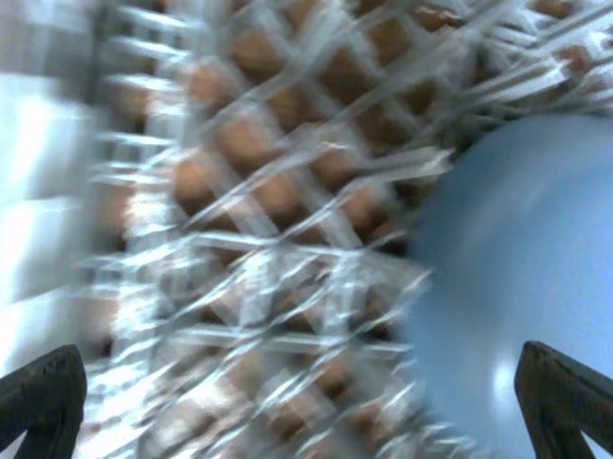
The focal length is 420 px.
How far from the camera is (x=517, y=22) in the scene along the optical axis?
27.0 centimetres

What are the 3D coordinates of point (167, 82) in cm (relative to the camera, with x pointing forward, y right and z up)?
(23.1, -7.8, 8.3)

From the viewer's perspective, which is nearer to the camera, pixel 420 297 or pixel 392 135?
pixel 420 297

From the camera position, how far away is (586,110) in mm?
285

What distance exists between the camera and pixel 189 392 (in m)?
0.245

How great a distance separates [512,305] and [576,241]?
42mm

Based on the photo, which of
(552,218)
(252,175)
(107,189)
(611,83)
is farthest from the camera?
(611,83)

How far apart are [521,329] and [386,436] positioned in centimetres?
13.6

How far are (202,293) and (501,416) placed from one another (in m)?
0.166

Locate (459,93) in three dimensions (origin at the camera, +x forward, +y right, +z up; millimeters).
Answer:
(267, 99, 88)

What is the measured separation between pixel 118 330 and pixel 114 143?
0.344 feet

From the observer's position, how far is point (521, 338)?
18.5cm

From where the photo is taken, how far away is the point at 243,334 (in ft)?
0.809

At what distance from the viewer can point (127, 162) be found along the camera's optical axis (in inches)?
8.94

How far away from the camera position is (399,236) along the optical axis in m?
0.262

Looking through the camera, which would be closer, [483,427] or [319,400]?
[483,427]

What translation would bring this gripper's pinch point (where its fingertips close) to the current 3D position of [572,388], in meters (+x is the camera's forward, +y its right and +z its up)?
(-0.021, 0.049, 0.006)

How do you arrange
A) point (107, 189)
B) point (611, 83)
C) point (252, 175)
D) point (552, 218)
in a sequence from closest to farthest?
point (552, 218) < point (107, 189) < point (252, 175) < point (611, 83)

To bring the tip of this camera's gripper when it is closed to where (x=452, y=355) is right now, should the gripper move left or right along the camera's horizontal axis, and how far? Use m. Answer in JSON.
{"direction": "right", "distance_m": 0.068}

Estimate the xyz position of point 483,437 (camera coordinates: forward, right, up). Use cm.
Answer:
(20.4, 8.7, -10.3)

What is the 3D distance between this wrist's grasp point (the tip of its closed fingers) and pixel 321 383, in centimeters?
18.0

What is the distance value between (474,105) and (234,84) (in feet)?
0.495

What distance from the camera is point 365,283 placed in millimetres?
261

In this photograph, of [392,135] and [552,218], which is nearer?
[552,218]

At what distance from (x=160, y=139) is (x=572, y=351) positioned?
9.24 inches

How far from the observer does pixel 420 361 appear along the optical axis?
0.204m

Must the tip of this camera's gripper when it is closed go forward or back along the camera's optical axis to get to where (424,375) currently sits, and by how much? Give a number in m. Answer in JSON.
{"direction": "forward", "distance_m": 0.112}
